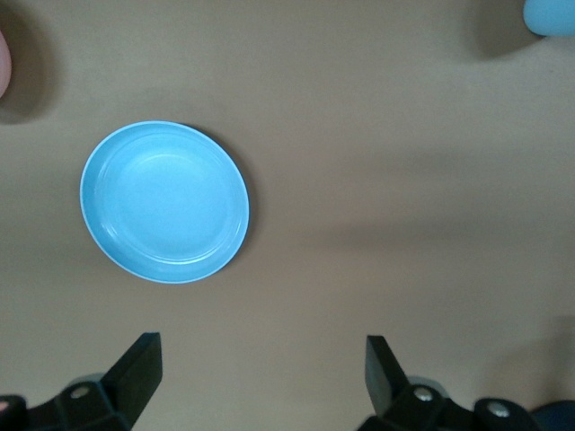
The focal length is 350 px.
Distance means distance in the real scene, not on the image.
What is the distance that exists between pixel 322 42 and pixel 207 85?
133 millimetres

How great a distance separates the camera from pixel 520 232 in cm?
43.2

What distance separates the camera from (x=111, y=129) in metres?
0.400

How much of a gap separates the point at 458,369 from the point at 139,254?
0.469 metres

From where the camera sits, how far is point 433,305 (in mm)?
465

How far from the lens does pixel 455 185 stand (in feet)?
1.362

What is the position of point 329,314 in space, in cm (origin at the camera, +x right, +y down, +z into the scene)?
(5.3, 13.2, 47.0)

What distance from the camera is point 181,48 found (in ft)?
1.226

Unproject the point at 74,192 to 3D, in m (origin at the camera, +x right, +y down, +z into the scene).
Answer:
(-0.265, -0.030, 0.424)

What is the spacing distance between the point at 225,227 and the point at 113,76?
0.210 meters

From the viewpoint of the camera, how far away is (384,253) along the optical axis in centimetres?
44.3

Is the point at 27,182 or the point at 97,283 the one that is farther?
the point at 97,283

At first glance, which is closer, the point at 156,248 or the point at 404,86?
the point at 404,86

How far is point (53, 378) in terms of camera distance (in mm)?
508

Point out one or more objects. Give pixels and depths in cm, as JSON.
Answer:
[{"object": "blue plate", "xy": [166, 202], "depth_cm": 41.9}]

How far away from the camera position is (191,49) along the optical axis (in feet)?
1.227

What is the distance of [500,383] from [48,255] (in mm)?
654

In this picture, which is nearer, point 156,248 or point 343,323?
point 156,248
